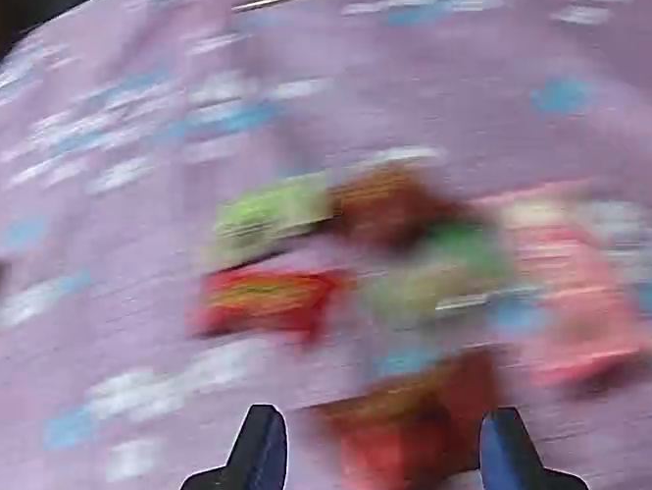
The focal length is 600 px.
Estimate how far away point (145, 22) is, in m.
0.532
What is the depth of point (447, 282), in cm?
20.7
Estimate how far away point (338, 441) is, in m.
0.170
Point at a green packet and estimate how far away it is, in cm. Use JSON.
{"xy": [276, 213], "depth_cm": 25.6}
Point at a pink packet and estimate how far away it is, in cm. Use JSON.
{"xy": [592, 333], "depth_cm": 17.9}
